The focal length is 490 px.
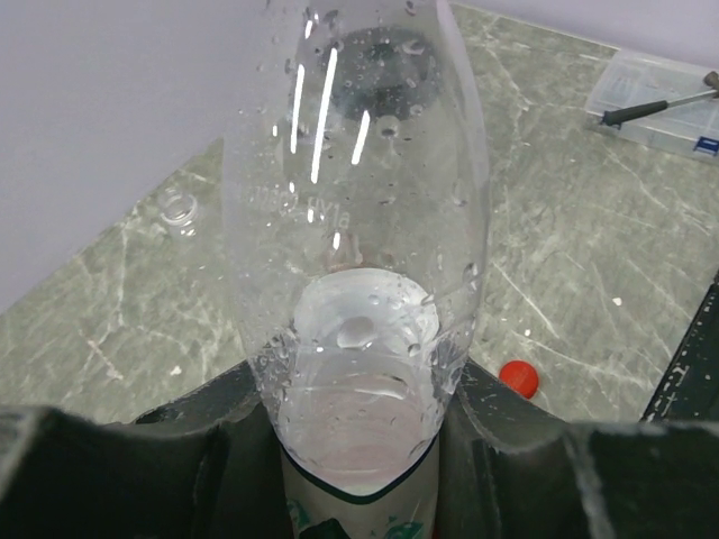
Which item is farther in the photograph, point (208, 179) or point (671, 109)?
point (208, 179)

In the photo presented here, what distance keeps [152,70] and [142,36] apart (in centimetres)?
4.3

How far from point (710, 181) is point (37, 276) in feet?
2.932

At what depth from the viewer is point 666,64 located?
648 millimetres

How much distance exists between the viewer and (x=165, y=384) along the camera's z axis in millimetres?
563

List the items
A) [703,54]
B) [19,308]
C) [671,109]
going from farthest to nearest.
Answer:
[703,54] → [19,308] → [671,109]

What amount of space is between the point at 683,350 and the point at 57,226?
2.552ft

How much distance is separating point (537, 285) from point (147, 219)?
0.544 meters

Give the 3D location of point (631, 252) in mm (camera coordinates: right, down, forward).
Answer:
(317, -20, 541)

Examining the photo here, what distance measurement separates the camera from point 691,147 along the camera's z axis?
23.04 inches

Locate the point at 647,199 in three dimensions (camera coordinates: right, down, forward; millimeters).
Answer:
(359, -87, 577)

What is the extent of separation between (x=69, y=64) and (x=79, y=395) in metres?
0.392

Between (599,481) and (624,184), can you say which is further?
(624,184)

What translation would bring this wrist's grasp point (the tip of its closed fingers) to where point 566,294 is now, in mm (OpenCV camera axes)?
(229, 10, 380)

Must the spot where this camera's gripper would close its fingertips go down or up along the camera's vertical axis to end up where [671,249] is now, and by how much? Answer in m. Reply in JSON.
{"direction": "up", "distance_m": 0.041}

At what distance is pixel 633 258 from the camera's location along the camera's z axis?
538mm

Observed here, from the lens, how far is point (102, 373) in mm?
588

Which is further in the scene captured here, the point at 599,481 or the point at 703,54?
the point at 703,54

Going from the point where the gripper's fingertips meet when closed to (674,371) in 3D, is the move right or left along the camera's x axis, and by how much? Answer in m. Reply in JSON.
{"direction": "right", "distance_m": 0.311}

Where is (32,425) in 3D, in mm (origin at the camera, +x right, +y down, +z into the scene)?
(-23, 11, 35)

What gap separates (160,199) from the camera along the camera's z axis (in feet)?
2.418

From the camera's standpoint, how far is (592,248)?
0.554 meters

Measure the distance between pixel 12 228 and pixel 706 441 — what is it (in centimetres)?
76.3

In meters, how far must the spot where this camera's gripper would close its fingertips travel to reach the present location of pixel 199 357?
0.473

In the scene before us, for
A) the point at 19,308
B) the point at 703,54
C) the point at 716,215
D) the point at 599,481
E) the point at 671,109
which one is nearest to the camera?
the point at 599,481

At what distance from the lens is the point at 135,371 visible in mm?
581

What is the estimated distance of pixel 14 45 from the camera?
556 mm
